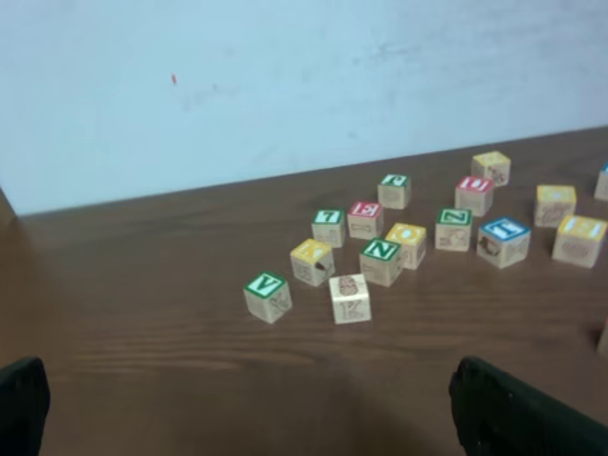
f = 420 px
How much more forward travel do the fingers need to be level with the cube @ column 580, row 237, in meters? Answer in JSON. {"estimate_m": 0.239}
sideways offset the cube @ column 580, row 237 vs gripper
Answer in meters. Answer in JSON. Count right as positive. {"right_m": 0.279}
